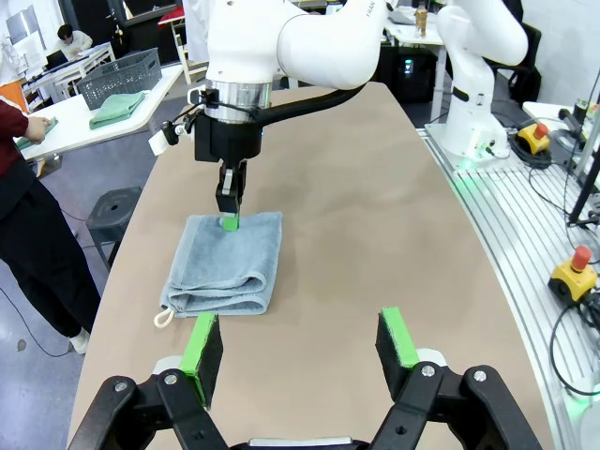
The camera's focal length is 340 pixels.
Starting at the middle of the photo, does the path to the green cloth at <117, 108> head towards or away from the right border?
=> Away from
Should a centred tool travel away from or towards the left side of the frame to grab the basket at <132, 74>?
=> Towards
